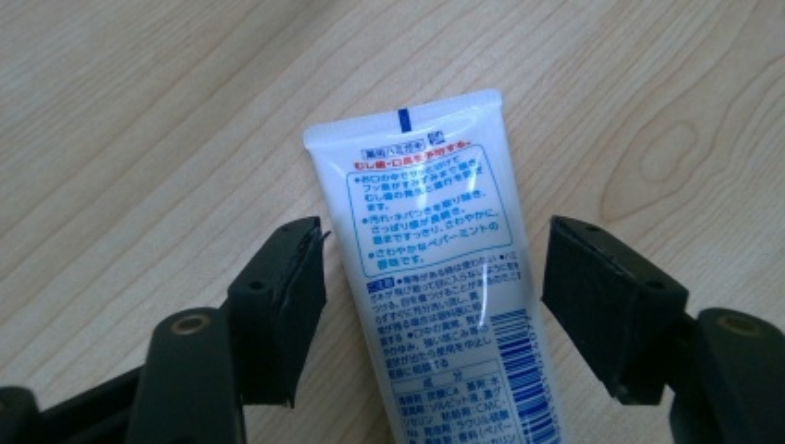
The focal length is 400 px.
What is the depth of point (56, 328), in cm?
12.3
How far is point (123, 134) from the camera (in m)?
0.13
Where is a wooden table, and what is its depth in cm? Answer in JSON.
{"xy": [139, 111], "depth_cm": 13.0}
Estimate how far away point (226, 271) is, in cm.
12.5
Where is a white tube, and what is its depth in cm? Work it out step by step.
Pixel: (436, 278)
Edge pixels: (354, 298), (528, 265)
Apparent span = √((528 − 354)² + (298 − 265)²) = 177 px
Actual span ≈ 4.7 cm
Distance = focal length × actual span / apparent span = 400 × 4.7 / 177 = 10.6 cm
